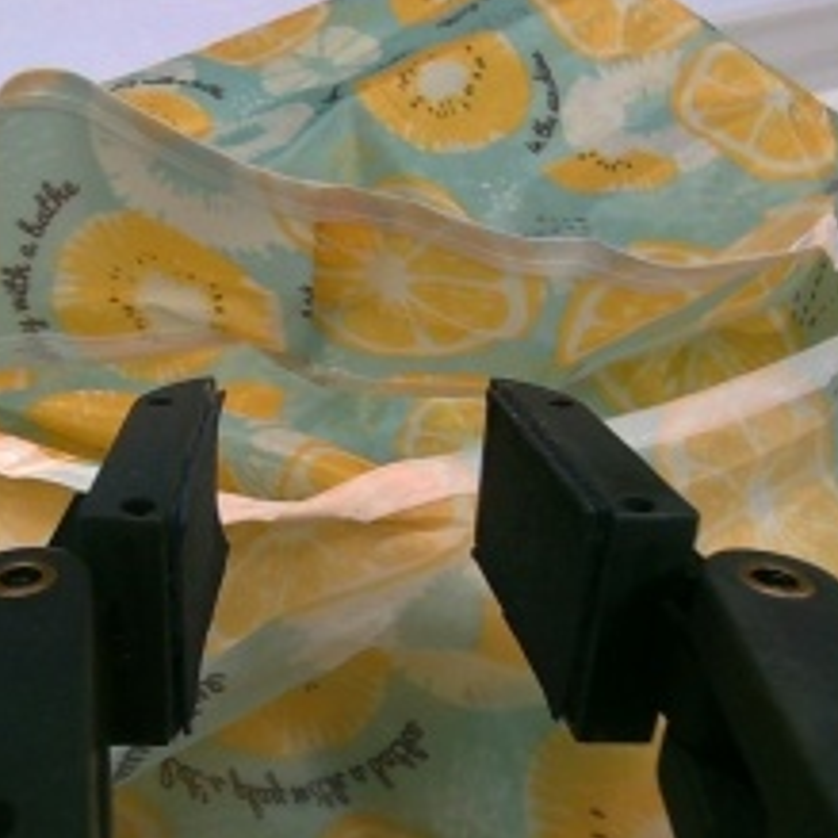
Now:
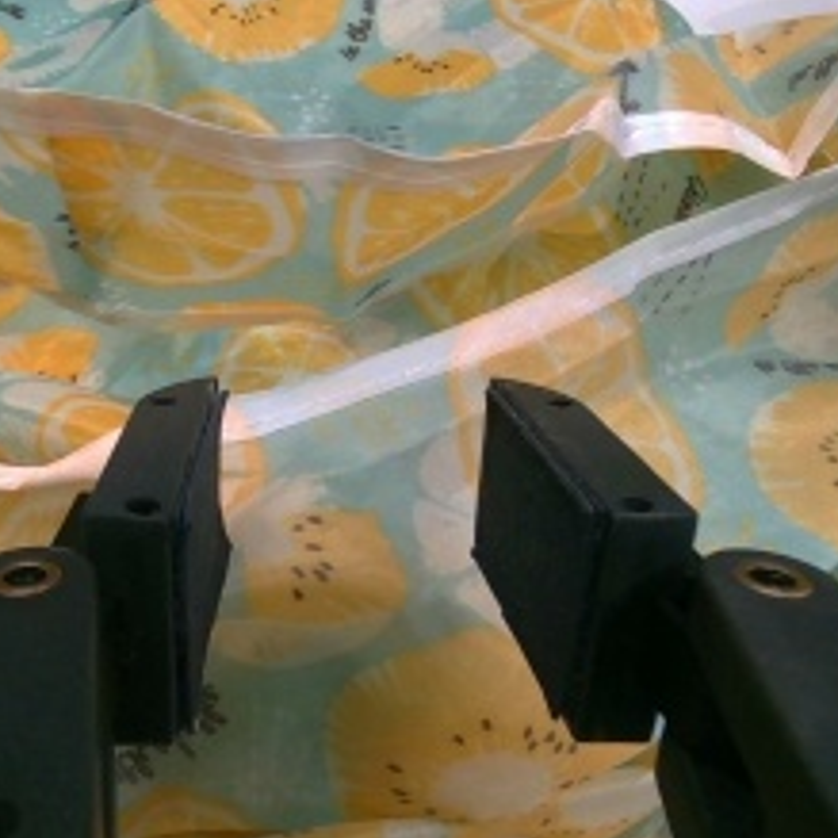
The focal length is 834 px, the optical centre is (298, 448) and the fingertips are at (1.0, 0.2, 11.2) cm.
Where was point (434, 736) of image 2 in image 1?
[641, 786]
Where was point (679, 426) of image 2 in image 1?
out of view
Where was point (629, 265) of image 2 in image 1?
[825, 359]
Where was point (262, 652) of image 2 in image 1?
[470, 694]
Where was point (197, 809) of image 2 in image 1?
[390, 837]
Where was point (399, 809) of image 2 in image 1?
out of view
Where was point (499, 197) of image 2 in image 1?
[704, 295]
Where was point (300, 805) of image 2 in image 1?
out of view
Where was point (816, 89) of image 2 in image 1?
out of view
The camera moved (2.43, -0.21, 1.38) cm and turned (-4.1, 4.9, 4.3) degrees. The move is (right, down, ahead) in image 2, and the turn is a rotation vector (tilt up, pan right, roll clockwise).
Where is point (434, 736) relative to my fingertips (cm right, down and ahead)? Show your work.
Match in image 1: (641, 786)
Lens distortion: small
Without the rotation = (641, 786) rotated by (4.1, -4.9, -4.3) degrees = (574, 687)
Parallax in x = 574 - 434 = 140 px
Pixels from centre = 574 - 298 = 276 px
Depth = (focal length * move right - pixels from centre * move ahead) / parallax = (834 * 2.43 - 276 * 1.38) / 140 = (2026.62 - 380.88) / 140 = 1645.74 / 140 = 11.8 cm
Right of the camera = (x - centre x) * depth / focal length = (434 - 298) * 11.8 / 834 = 1.9 cm
Down from the camera = (y - centre y) * depth / focal length = (736 - 448) * 11.8 / 834 = 4.1 cm
Offset = (right, down, depth) - fingertips = (1.9, 4.1, 11.8) - (1.0, 0.2, 11.2) = (0.9, 3.9, 0.6) cm
Between the fingers? no
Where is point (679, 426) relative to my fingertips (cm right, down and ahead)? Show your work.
Match in image 1: out of view, so can't triangulate
Depth ≈ 14.9 cm
Right of the camera = (x - centre x) * depth / focal length = (679 - 298) * 14.9 / 834 = 6.8 cm
Down from the camera = (y - centre y) * depth / focal length = (426 - 448) * 14.9 / 834 = -0.4 cm
Offset = (right, down, depth) - fingertips = (6.8, -0.4, 14.9) - (1.0, 0.2, 11.2) = (5.8, -0.6, 3.7) cm
Between the fingers? no
